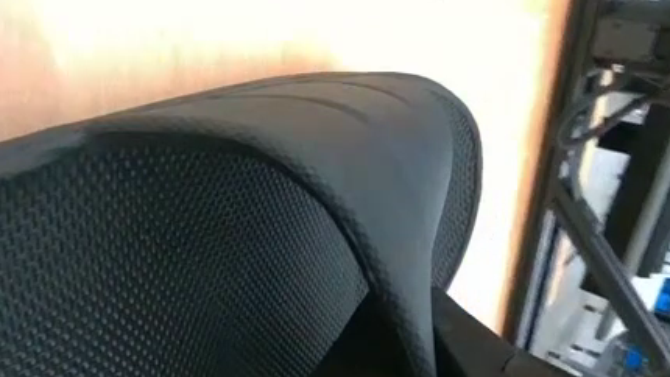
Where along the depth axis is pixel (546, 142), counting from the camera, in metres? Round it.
Roughly 0.48 metres from the viewpoint.

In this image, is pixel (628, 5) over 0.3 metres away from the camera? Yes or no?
yes

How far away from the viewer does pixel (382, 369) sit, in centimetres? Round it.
The camera is 7 centimetres from pixel (382, 369).

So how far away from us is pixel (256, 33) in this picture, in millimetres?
It's about 194 millimetres away.

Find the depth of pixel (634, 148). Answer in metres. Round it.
I'd say 0.75 metres.

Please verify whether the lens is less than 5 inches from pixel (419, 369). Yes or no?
yes

